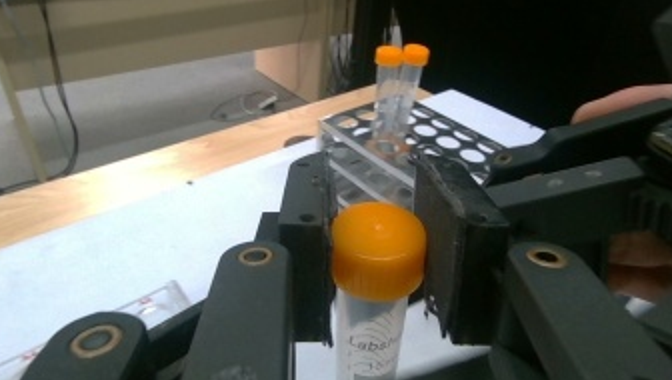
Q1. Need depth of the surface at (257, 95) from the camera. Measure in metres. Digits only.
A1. 2.150

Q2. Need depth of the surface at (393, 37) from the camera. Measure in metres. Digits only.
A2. 1.576

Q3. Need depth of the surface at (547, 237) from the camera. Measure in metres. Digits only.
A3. 0.129

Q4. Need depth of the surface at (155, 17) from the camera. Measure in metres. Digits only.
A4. 1.386

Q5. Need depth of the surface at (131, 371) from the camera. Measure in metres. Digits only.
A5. 0.052

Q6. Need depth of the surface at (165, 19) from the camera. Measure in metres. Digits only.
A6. 1.408

